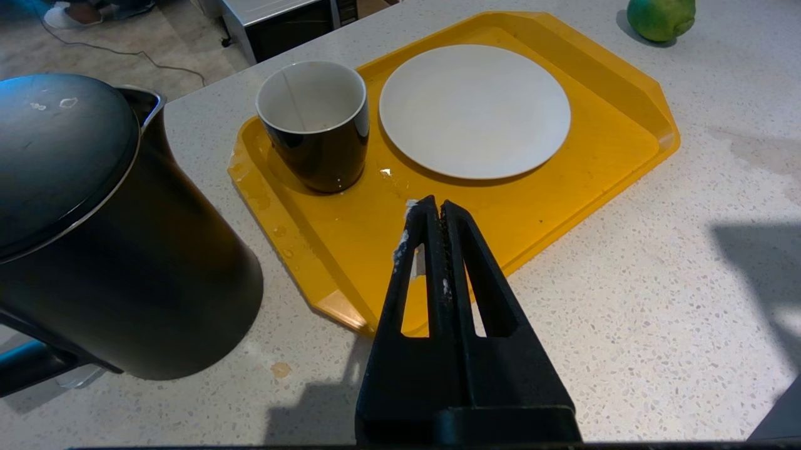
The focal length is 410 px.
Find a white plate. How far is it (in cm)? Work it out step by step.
Position in the image: (474, 107)
Endpoints: (379, 112), (569, 112)
Size in the image = 569 - 379 = 190 px
Physical size ≈ 20.5 cm
Distance = focal length · physical size / size in the image = 410 · 20.5 / 190 = 44.2 cm
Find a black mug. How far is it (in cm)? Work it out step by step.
Position in the image: (313, 94)
Endpoints: (308, 61), (318, 190)
Size in the image = √((318 - 308)² + (190 - 61)²) = 129 px
Physical size ≈ 11.4 cm
Distance = focal length · physical size / size in the image = 410 · 11.4 / 129 = 36.2 cm
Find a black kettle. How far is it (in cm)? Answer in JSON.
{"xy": [132, 286], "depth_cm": 22.1}
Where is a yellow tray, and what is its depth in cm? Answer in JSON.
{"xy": [335, 232], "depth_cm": 37.8}
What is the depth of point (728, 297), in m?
0.34
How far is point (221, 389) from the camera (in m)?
0.31
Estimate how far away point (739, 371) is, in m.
0.31
